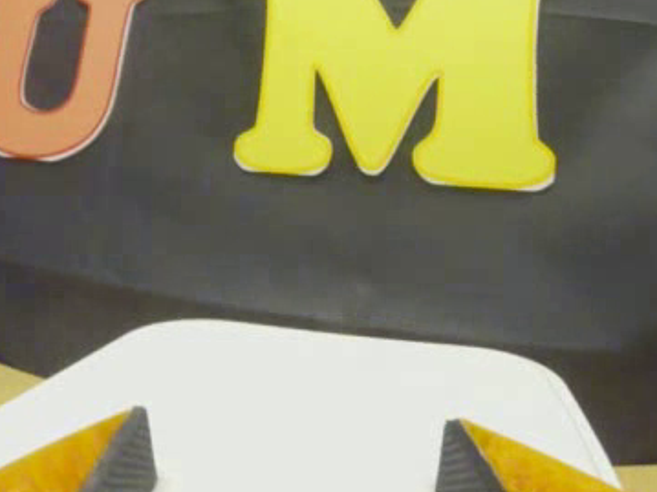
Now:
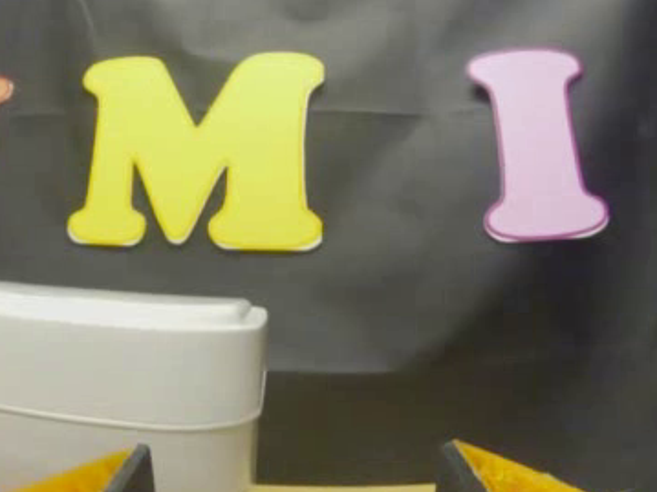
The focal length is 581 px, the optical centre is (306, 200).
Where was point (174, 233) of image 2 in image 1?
[369, 161]
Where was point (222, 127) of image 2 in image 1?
[429, 27]
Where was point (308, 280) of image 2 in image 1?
[532, 231]
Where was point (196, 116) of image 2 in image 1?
[395, 13]
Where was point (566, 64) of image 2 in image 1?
out of view
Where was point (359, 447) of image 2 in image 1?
hidden
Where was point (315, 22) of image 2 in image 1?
out of view
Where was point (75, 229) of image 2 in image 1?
[244, 153]
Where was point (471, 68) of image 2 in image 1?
out of view
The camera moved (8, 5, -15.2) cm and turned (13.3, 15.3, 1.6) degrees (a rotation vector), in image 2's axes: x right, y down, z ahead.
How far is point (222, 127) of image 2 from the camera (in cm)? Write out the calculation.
Same point in image 1: (429, 27)
Lens distortion: too large to triangulate
Depth ≈ 78.1 cm
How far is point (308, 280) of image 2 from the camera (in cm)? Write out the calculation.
Same point in image 1: (532, 231)
Lens distortion: too large to triangulate
Depth ≈ 72.0 cm
